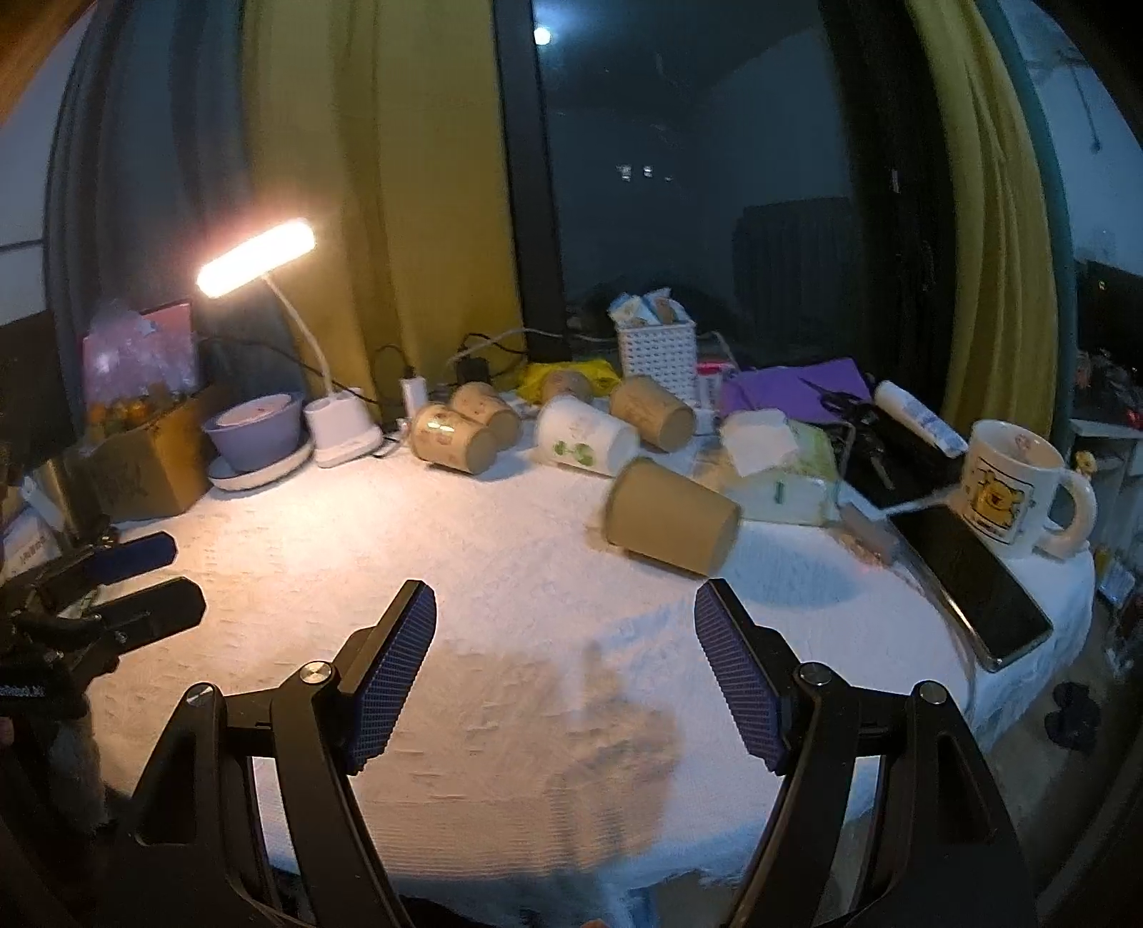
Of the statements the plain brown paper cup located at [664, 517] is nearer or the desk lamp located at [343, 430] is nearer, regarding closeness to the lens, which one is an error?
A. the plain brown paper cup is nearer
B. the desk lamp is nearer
B. the desk lamp is nearer
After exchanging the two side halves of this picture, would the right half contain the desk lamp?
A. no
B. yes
B. yes
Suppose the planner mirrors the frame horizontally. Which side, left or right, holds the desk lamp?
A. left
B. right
B. right
